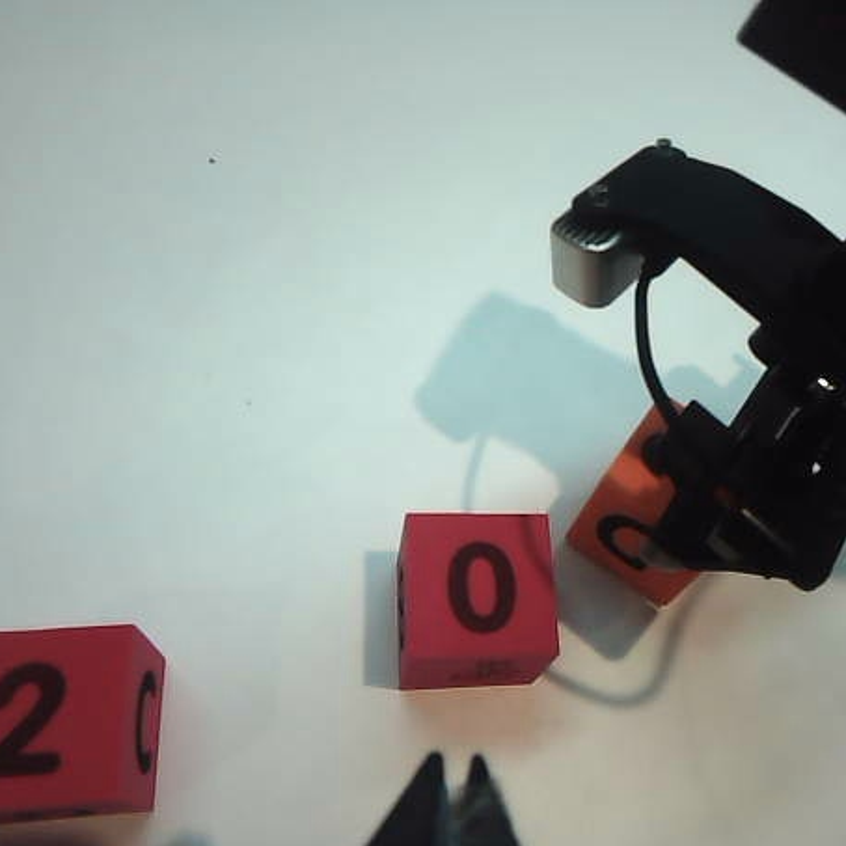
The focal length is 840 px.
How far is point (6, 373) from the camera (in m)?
0.338
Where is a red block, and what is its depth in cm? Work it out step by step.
Position in the image: (45, 718)
Opposite edges: (37, 631), (48, 817)
Apparent size = sqrt((48 - 37)**2 + (817 - 631)**2) = 186 px
Actual size ~ 5.2 cm
Depth = focal length * actual size / apparent size = 840 * 5.2 / 186 = 23.5 cm
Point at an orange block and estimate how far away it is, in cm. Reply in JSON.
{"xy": [628, 489], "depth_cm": 30.3}
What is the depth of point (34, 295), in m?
0.355
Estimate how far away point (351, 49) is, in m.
0.454
